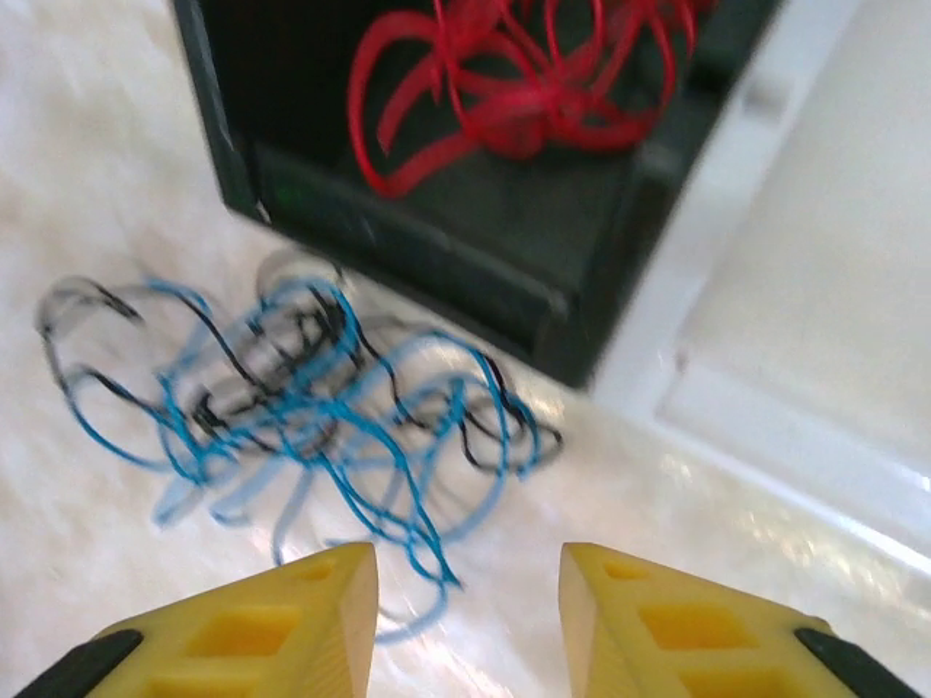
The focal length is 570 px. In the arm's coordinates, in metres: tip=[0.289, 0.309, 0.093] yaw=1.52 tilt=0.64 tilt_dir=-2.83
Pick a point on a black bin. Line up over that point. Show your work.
Black bin: pixel (460, 240)
Going straight down, the gripper lands at: (536, 509)
Gap right in the picture ≈ -0.012 m
Gap up in the picture ≈ 0.070 m
Picture right, in the arm's axes = (cos(yaw), sin(yaw)) = (cos(1.52), sin(1.52)) = (0.051, 0.999)
Picture up, in the arm's axes = (-sin(yaw), cos(yaw)) = (-0.999, 0.051)
Move = gap right × picture right + gap up × picture up = -0.012 × (0.051, 0.999) + 0.070 × (-0.999, 0.051) = (-0.071, -0.008) m
Target = tip + move = (0.289, 0.309) + (-0.071, -0.008) = (0.218, 0.301) m
Distance to move = √((-0.071)² + (-0.008)²) = 0.071 m
Lined up before the move (within 0.02 m)? 0.071 ≥ 0.02, so no
